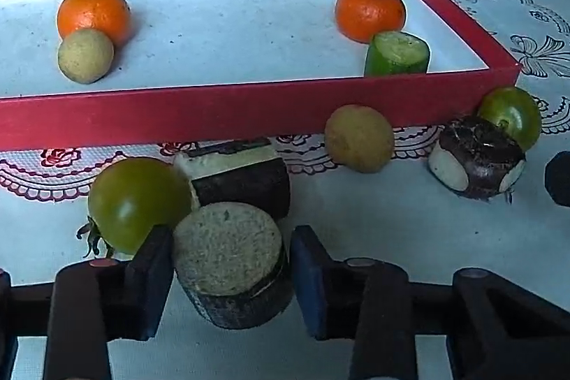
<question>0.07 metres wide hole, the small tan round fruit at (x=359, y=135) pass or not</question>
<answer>yes</answer>
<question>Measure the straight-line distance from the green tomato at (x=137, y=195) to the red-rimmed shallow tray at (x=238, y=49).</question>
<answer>0.159 metres</answer>
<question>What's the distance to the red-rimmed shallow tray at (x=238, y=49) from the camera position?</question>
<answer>0.306 metres</answer>
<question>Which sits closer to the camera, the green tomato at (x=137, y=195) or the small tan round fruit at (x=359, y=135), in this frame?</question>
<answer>the green tomato</answer>
